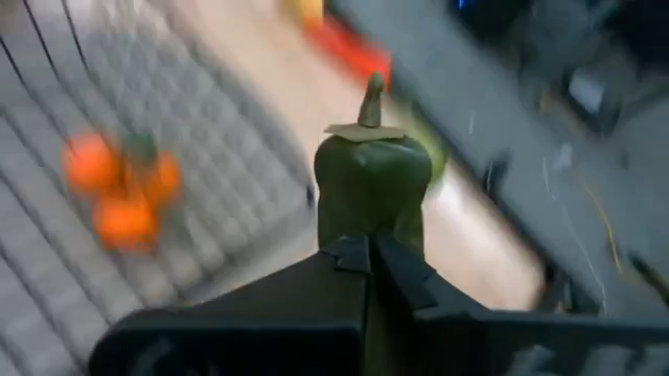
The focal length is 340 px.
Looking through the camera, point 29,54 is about 13 in away.
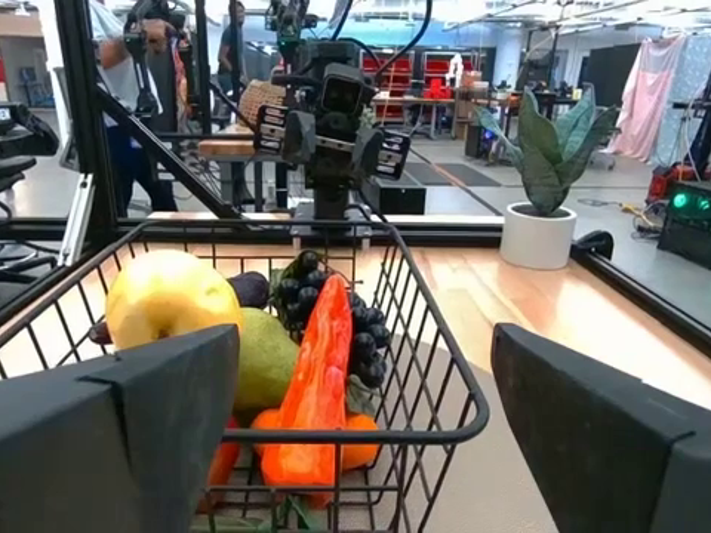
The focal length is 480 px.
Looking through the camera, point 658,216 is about 146 in away.
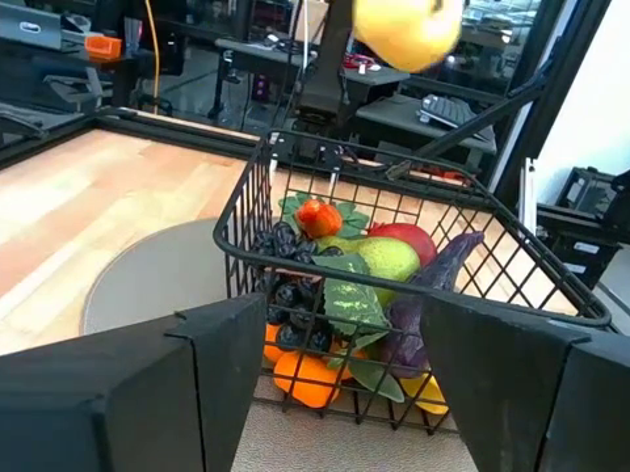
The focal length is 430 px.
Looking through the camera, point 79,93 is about 96 in away.
